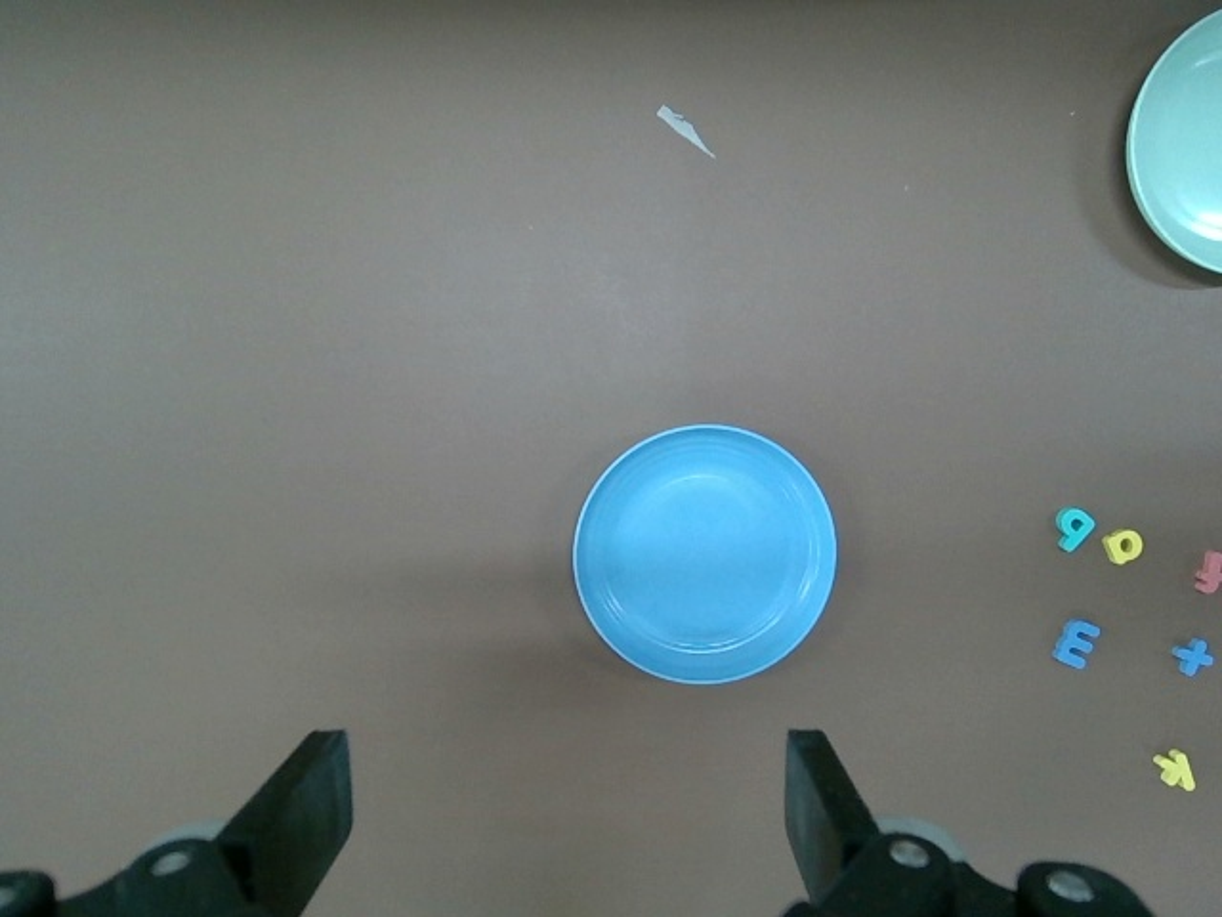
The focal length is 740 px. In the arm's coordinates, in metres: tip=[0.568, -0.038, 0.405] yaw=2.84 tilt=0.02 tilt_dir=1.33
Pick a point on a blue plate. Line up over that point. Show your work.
Blue plate: pixel (707, 533)
Where the gripper would land: (603, 494)
Offset right in the picture ≈ 0.079 m
Offset up in the picture ≈ -0.035 m
Picture right, in the arm's axes = (cos(yaw), sin(yaw)) = (cos(2.84), sin(2.84)) = (-0.955, 0.297)
Picture up, in the arm's axes = (-sin(yaw), cos(yaw)) = (-0.297, -0.955)
Move = offset right × picture right + offset up × picture up = 0.079 × (-0.955, 0.297) + (-0.035) × (-0.297, -0.955) = (-0.065, 0.057) m
New position = tip + move = (0.568, -0.038) + (-0.065, 0.057) = (0.503, 0.019) m
Distance to move = √((-0.065)² + 0.057²) = 0.086 m
Lined up already (within 0.02 m)? 0.086 ≥ 0.02, so no
